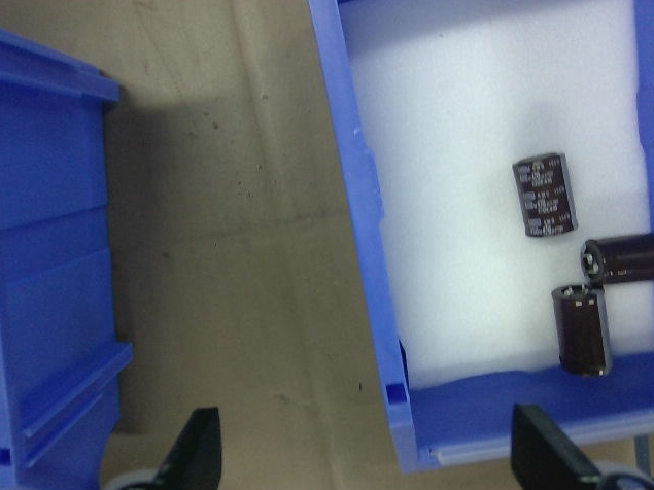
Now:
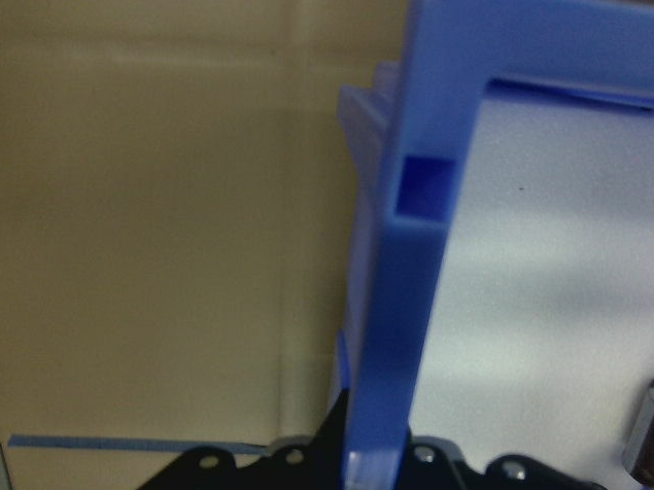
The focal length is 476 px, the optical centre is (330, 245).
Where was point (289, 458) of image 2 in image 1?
on the gripper
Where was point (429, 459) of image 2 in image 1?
on the gripper
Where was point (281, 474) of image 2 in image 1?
on the gripper
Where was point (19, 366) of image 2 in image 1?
out of view
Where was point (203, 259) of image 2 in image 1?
out of view
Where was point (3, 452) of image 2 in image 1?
out of view
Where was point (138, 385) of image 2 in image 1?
out of view
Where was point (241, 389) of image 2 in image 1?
out of view
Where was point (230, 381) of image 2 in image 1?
out of view
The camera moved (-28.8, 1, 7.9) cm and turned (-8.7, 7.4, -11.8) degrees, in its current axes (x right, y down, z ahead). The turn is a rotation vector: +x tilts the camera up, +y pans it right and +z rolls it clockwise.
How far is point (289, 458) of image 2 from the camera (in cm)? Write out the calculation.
Same point in image 1: it moves with the camera, so can't triangulate
Estimated depth ≈ 11.7 cm
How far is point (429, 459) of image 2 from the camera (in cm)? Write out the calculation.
Same point in image 1: it moves with the camera, so can't triangulate
Estimated depth ≈ 11.9 cm
